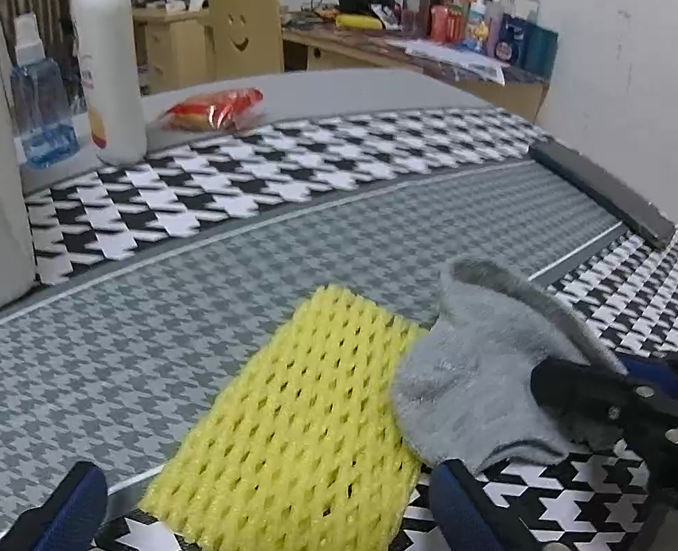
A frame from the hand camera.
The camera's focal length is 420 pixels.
The straight-line distance between the table located at (x=194, y=224) and pixel (x=40, y=159) is 0.176 metres.
Seen from the camera, the table located at (x=194, y=224) lies at a depth of 0.219 metres.
A straight line from pixel (x=383, y=190) to pixel (x=31, y=170) would be 0.268 metres long.
Of pixel (x=466, y=382) and pixel (x=31, y=170), the more distant from the viewpoint is pixel (x=31, y=170).
The camera sees pixel (x=442, y=348) at a depth of 0.148 metres.
